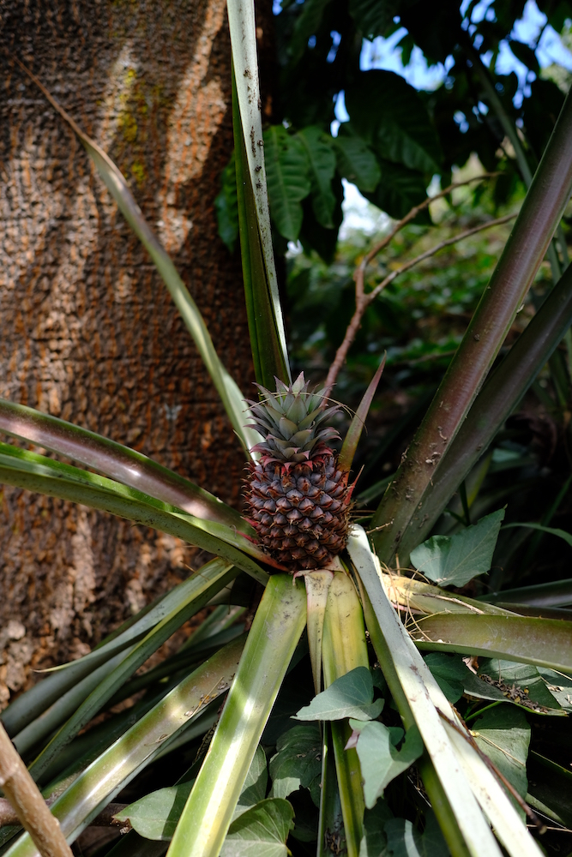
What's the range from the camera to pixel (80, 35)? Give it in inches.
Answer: 36.2 in
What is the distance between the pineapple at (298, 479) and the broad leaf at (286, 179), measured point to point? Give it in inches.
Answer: 17.7 in
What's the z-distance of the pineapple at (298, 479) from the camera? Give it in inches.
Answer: 25.6 in
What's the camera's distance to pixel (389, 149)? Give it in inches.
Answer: 39.2 in
